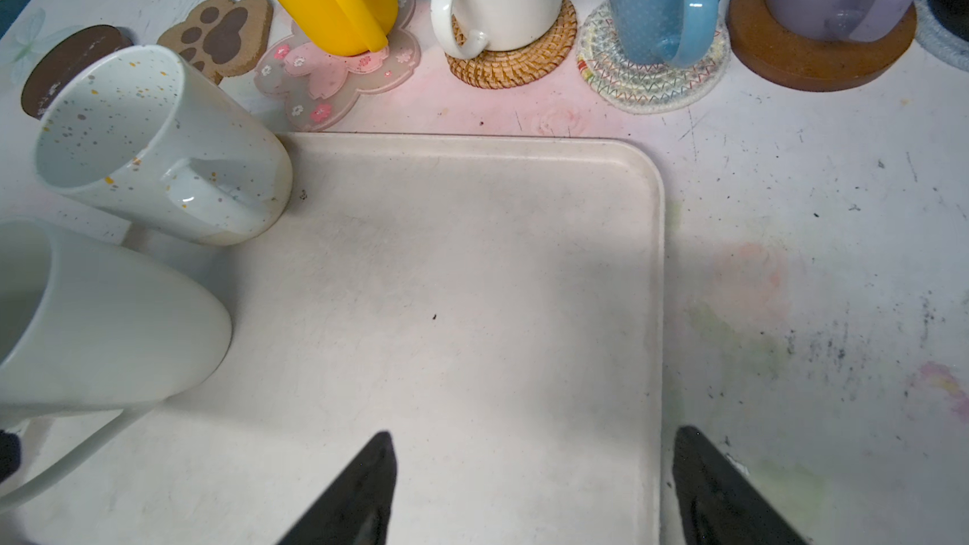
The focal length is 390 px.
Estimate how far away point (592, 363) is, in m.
0.209
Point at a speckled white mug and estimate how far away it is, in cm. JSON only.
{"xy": [161, 147], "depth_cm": 19.8}
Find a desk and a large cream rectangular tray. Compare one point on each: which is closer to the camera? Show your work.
Desk: pixel (862, 255), depth ≈ 20.8 cm
Large cream rectangular tray: pixel (476, 285), depth ≈ 23.8 cm
Depths: 20.8 < 23.8
Closer: desk
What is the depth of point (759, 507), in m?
0.065
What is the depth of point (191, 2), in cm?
42.5
